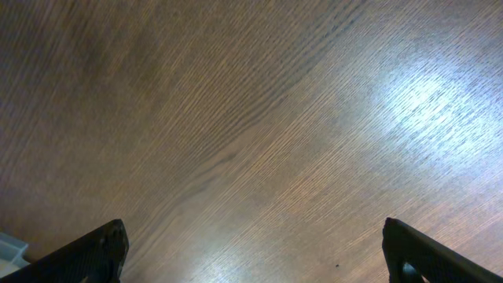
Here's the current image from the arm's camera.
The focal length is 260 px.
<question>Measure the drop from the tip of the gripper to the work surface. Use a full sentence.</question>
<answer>The tool tip's height over the work surface is 16.0 centimetres.</answer>
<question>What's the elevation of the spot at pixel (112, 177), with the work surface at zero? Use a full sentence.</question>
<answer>Relative to the work surface, the height of the spot at pixel (112, 177) is 0.0 centimetres.</answer>
